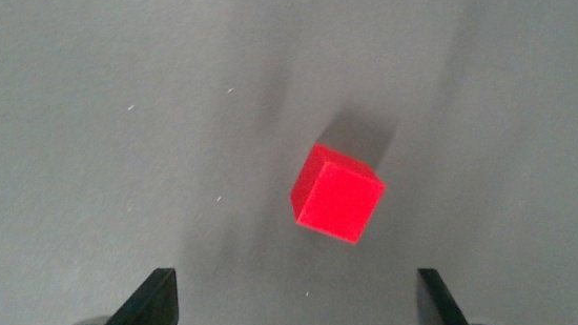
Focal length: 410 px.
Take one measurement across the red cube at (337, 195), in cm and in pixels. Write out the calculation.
True size ≈ 4.6 cm
Edges: (297, 177), (373, 212)
Size in pixels = √((373 - 297)² + (212 - 177)²) = 84 px
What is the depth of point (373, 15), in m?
0.222
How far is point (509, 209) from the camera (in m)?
0.264
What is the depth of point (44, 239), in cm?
22.0
